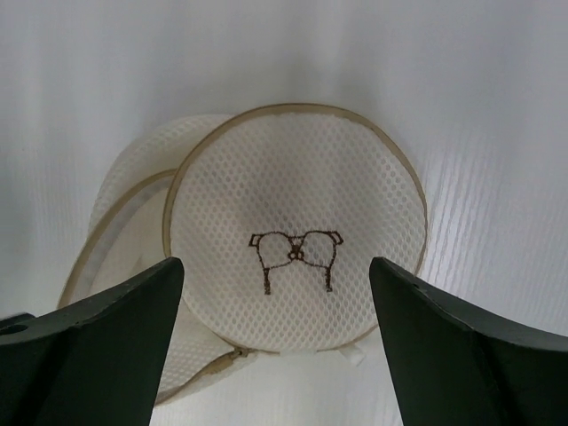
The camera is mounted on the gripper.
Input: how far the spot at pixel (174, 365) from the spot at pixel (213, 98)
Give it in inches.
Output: I get 7.6 inches.
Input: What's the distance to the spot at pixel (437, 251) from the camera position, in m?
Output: Depth: 0.219 meters.
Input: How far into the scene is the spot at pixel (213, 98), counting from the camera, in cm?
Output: I'd estimate 22.8 centimeters.
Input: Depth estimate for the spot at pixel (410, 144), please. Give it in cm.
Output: 20.9 centimeters.
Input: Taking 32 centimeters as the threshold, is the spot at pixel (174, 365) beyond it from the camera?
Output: no
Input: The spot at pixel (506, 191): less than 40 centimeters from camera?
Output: yes
